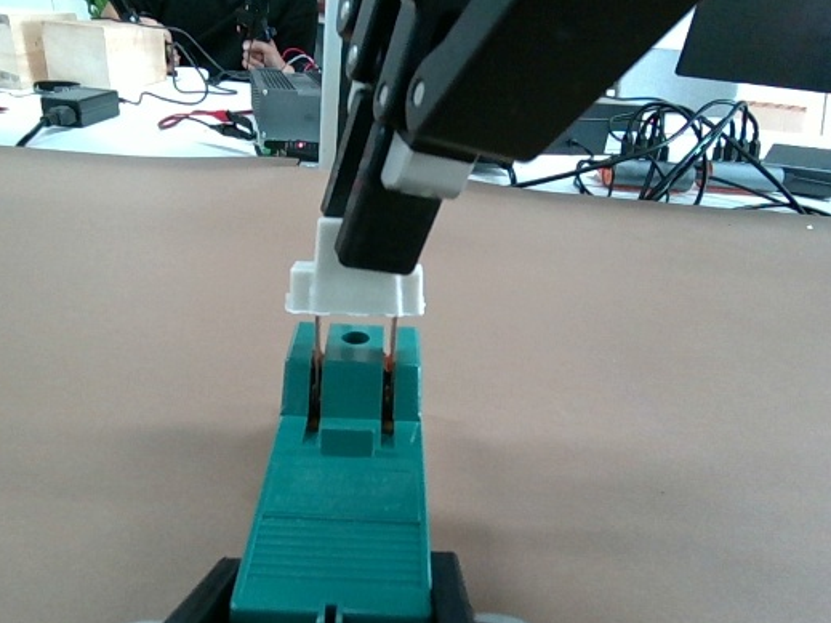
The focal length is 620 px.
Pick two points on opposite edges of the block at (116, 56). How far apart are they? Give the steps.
Physical span ≈ 18.5 cm
Edge pixels: (45, 56), (164, 56)
Span in pixels = 164 - 45 = 119 px
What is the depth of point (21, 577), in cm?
16.0
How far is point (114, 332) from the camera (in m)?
0.279
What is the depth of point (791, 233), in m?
0.524
